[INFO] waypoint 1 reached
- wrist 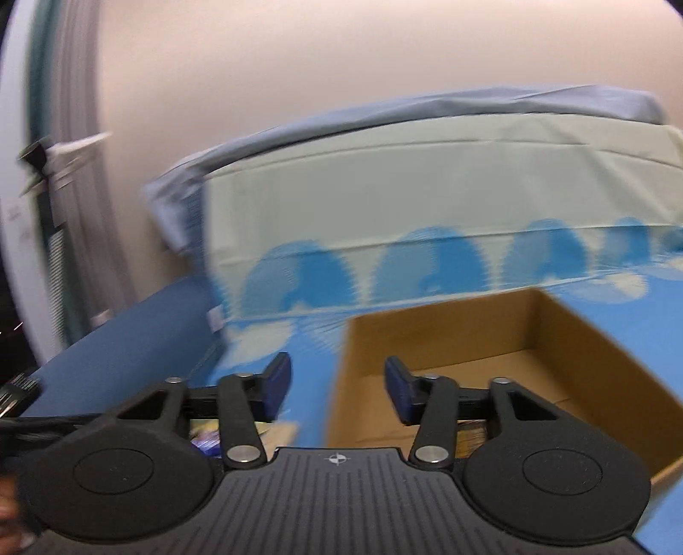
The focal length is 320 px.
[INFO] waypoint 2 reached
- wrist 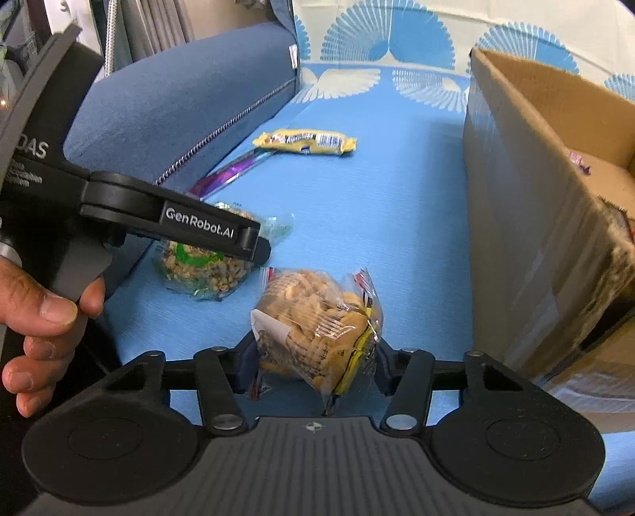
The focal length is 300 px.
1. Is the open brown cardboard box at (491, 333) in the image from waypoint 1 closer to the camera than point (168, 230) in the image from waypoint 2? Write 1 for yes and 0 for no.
0
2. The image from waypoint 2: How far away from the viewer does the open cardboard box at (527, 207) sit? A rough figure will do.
around 10 cm
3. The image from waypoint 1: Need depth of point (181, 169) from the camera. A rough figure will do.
around 73 cm
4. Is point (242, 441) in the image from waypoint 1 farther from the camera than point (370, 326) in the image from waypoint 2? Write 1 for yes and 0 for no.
0
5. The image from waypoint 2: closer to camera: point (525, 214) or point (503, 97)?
point (525, 214)
